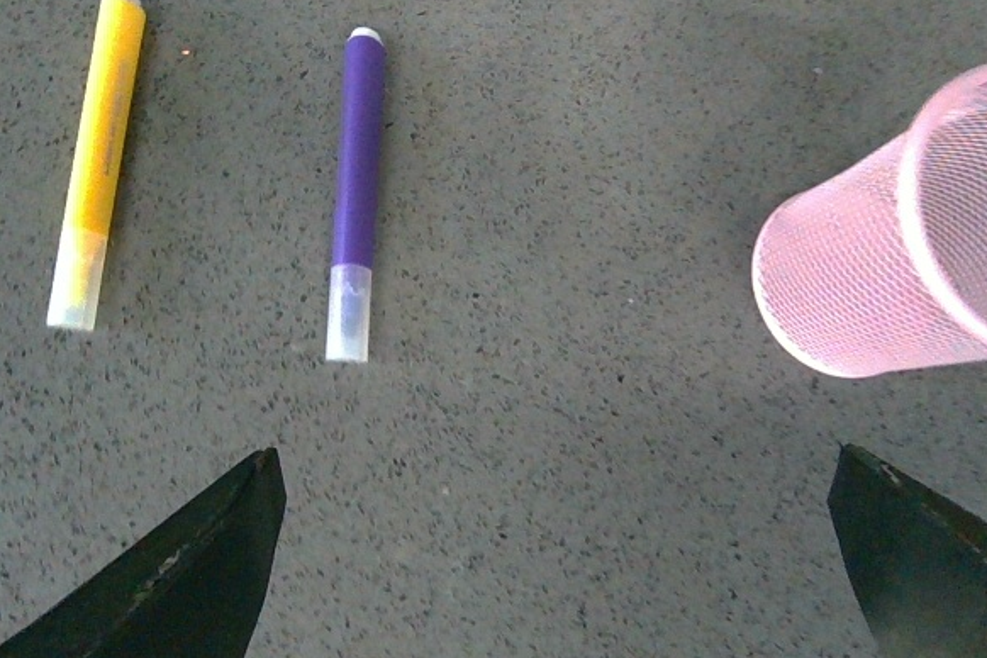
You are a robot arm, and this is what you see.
(1) For a student exercise: find the displacement, in the gripper frame, from the fingertips to the yellow marker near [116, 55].
Solution: Measured from the fingertips in the gripper frame, the yellow marker lies 14.7 centimeters left, 3.4 centimeters up and 19.2 centimeters forward.
